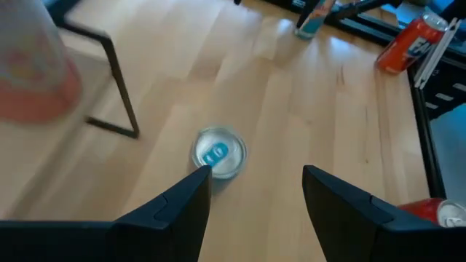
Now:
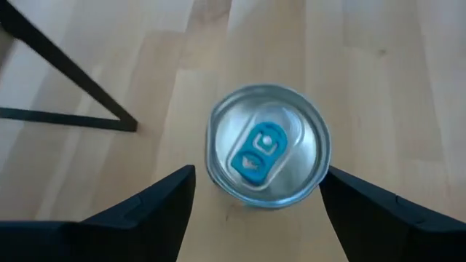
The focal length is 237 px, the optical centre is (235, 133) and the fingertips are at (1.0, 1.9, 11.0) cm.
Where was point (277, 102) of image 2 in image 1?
[229, 134]
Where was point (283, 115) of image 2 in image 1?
[230, 140]
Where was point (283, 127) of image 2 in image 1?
[229, 145]
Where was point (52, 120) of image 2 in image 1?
[84, 119]
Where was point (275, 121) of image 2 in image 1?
[226, 142]
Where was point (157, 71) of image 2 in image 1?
[160, 102]
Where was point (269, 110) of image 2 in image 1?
[224, 137]
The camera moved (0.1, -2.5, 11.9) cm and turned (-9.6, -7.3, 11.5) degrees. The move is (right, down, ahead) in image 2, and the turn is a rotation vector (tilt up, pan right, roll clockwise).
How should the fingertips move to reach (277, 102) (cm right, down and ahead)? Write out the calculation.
Match in image 1: (229, 134)
Lens distortion: small
Corrected for the turn = (229, 134) rotated by (9.6, 7.3, -11.5) degrees = (256, 92)
Shift in x = 256 - 277 = -21 px
Pixels from centre = 256 - 235 = 21 px
Depth = (focal length × move right - pixels from centre × move ahead) / shift = (237 × 0.1 - 21 × 11.9) / (-21) = (23.7 - 249.9) / (-21) = -226.2 / (-21) = 10.8 cm
Right of the camera = (x - centre x) × depth / focal length = (277 - 235) × 10.8 / 237 = 1.9 cm
Down from the camera = (y - centre y) × depth / focal length = (102 - 133) × 10.8 / 237 = -1.4 cm
Offset = (right, down, depth) - fingertips = (1.9, -1.4, 10.8) - (1.0, 1.9, 11.0) = (0.9, -3.3, -0.2) cm
Between the fingers? no
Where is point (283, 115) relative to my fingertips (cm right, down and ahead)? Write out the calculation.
Match in image 1: (230, 140)
Lens distortion: small
Corrected for the turn = (230, 140) rotated by (9.6, 7.3, -11.5) degrees = (258, 98)
Shift in x = 258 - 283 = -25 px
Pixels from centre = 258 - 235 = 23 px
Depth = (focal length × move right - pixels from centre × move ahead) / shift = (237 × 0.1 - 23 × 11.9) / (-25) = (23.7 - 273.7) / (-25) = -250 / (-25) = 10.0 cm
Right of the camera = (x - centre x) × depth / focal length = (283 - 235) × 10.0 / 237 = 2.0 cm
Down from the camera = (y - centre y) × depth / focal length = (115 - 133) × 10.0 / 237 = -0.8 cm
Offset = (right, down, depth) - fingertips = (2.0, -0.8, 10.0) - (1.0, 1.9, 11.0) = (1.0, -2.7, -1.0) cm
Between the fingers? no
